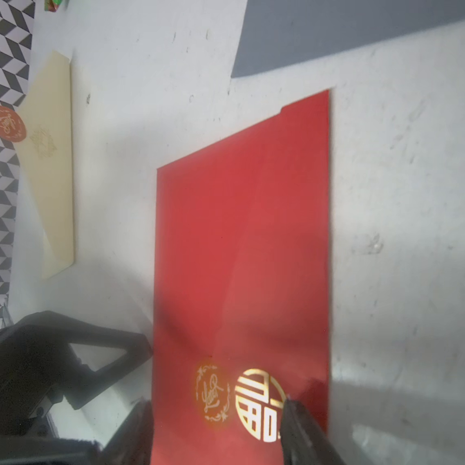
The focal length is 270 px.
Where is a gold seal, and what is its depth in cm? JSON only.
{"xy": [257, 407], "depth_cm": 11.1}
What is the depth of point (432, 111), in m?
0.074
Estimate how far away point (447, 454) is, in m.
0.070
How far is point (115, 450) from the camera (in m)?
0.068
